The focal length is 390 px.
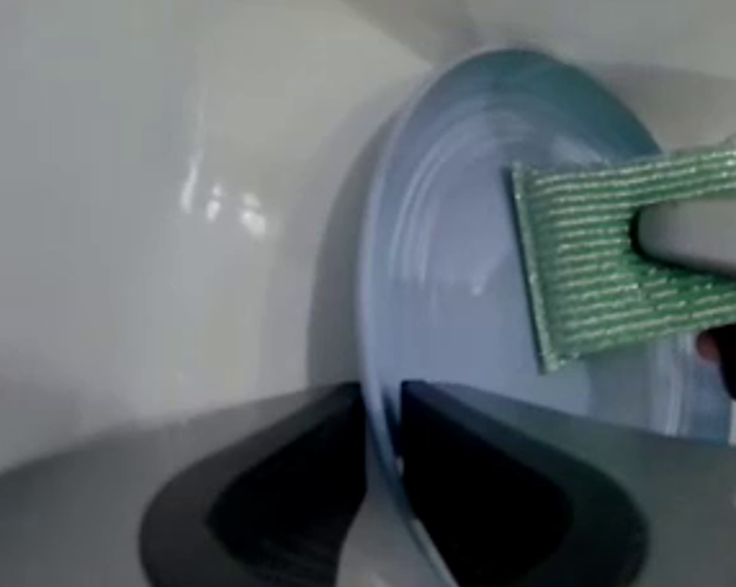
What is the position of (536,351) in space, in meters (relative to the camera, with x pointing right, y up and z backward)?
(0.072, -0.027, -0.163)

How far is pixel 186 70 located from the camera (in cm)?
8.5

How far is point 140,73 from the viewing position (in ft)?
0.250

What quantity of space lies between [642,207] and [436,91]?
104mm

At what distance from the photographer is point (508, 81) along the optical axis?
14.8 cm

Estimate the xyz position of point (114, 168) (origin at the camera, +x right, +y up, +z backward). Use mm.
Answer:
(-59, 26, -76)

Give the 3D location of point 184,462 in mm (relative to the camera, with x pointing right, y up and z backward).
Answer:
(-46, -44, -94)

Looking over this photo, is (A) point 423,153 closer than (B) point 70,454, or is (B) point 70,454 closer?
(B) point 70,454

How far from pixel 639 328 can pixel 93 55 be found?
20.3cm

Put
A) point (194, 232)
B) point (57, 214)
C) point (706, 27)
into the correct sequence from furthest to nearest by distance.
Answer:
point (706, 27) → point (194, 232) → point (57, 214)

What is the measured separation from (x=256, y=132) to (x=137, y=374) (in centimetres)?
6.9

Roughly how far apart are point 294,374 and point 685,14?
0.736 feet

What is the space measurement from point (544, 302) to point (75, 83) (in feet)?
0.584

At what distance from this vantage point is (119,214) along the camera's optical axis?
79 millimetres

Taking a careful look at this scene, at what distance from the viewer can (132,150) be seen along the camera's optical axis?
0.259 feet

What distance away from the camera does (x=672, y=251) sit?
12.7 cm

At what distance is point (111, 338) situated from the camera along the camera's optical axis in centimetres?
8.0

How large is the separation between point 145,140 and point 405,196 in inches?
3.23

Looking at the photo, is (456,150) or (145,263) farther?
(456,150)

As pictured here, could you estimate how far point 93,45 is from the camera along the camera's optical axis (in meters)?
0.067

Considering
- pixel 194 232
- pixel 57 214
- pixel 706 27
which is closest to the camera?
pixel 57 214

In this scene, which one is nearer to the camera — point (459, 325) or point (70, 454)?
point (70, 454)

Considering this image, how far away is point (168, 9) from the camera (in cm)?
7.5
